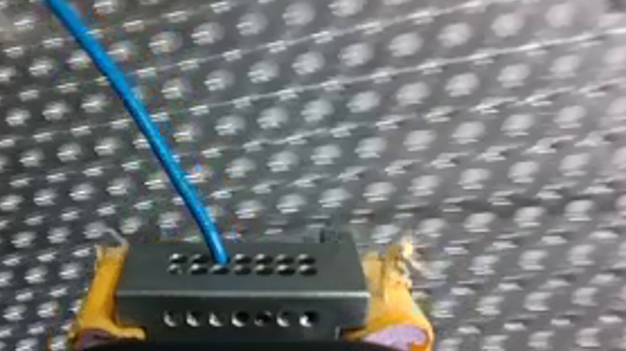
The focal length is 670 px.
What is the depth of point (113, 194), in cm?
32.6
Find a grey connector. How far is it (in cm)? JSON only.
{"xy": [237, 277], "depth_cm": 11.8}
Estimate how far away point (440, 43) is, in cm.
27.5
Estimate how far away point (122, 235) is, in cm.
33.4
